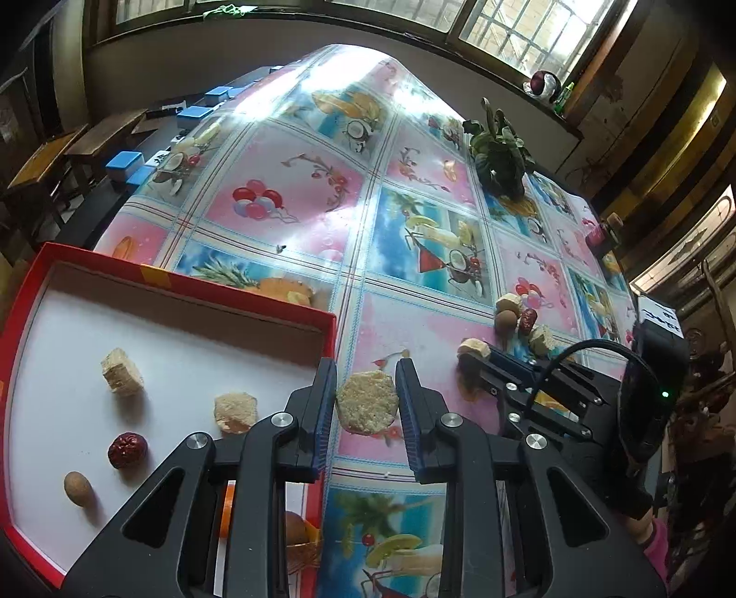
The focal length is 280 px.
[INFO] point 389,509 depth from viewpoint: 15cm
[INFO] the red-rimmed box at 193,285 depth from viewpoint: 16cm
[INFO] the flatter cob slice at 236,411 depth from viewpoint: 14cm
[INFO] point 265,350 depth from viewpoint: 18cm
[INFO] the round cob slice at 367,401 depth from viewpoint: 10cm
[INFO] point 209,396 depth from viewpoint: 15cm
[INFO] point 420,200 depth from viewpoint: 31cm
